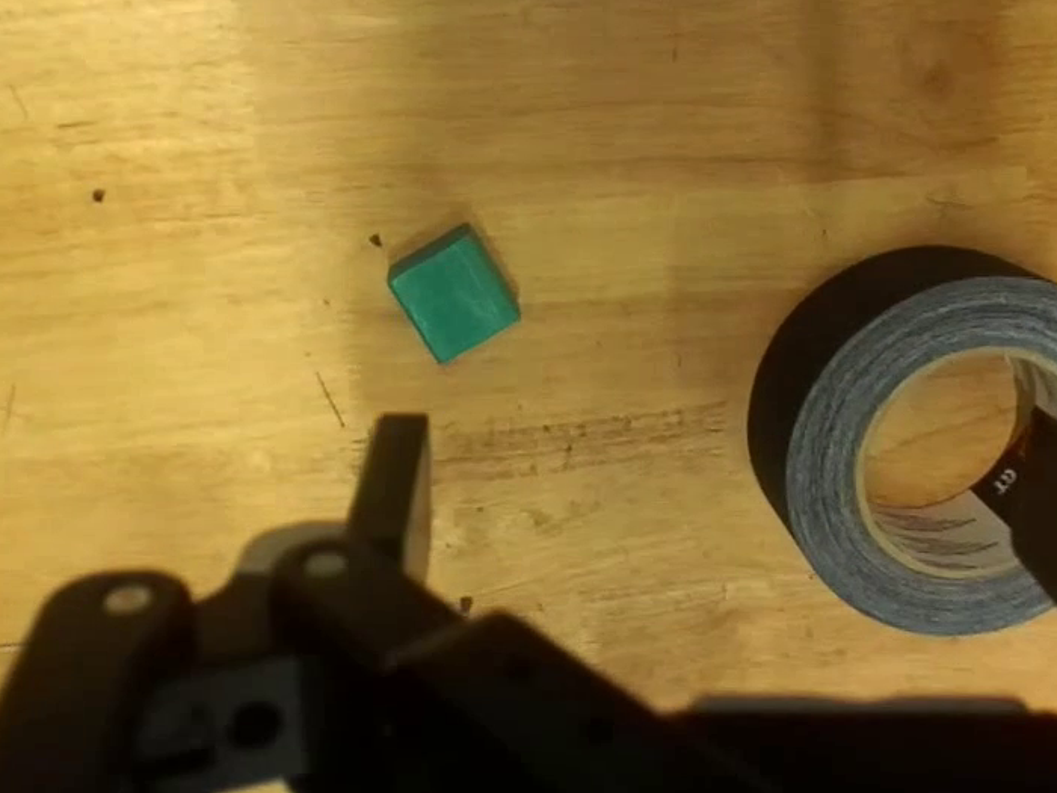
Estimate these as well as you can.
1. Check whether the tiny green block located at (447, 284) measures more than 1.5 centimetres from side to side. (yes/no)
Yes
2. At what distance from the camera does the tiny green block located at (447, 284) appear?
It's 36.0 centimetres away.
